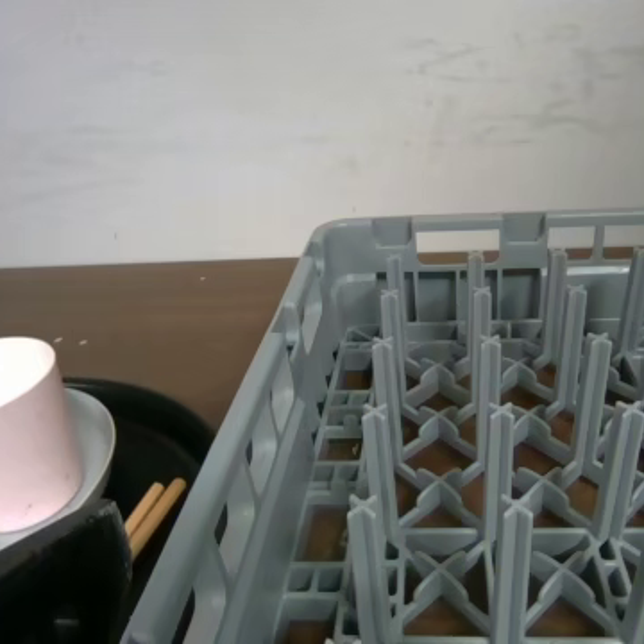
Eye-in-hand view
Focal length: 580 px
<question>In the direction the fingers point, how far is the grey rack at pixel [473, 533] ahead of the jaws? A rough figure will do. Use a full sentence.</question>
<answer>Projected onto the approach axis, the distance from the fingertips to the grey rack at pixel [473, 533] comes to 6 in.</answer>
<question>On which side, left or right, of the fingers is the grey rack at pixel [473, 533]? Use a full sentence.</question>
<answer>To reach the grey rack at pixel [473, 533], the hand has to go right.</answer>
